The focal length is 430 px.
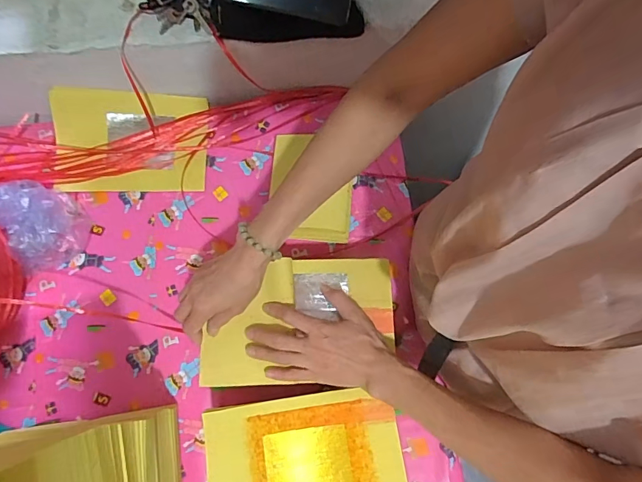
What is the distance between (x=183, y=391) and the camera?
58.6 cm

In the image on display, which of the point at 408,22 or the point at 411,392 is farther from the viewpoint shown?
the point at 408,22

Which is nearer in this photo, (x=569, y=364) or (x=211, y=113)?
(x=569, y=364)

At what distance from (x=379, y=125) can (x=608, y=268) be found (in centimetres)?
23.8

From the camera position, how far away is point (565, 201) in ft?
0.804

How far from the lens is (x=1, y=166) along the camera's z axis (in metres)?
0.660

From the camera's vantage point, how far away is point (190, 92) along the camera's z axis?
680 millimetres

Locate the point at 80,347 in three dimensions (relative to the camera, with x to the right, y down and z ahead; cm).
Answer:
(-34.7, 15.3, 59.7)

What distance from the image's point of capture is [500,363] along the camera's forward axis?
347 mm

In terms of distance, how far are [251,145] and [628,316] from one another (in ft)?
1.888

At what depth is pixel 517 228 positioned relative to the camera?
0.892 ft

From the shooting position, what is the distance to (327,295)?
0.516 metres

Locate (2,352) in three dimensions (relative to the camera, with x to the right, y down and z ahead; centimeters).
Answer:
(-45.5, 16.0, 58.8)

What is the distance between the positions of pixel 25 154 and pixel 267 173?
384 mm

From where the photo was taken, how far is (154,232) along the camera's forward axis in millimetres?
648

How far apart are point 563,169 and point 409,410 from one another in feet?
0.941

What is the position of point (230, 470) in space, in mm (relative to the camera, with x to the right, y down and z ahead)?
(-105, 264, 477)

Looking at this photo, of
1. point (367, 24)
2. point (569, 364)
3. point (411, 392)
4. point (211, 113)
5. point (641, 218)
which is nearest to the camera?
point (641, 218)

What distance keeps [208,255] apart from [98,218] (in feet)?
0.590

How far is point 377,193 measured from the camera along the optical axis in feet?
2.217

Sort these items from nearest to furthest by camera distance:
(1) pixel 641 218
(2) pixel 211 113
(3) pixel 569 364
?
(1) pixel 641 218, (3) pixel 569 364, (2) pixel 211 113

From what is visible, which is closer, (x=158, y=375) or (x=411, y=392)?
(x=411, y=392)

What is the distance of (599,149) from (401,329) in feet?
1.446
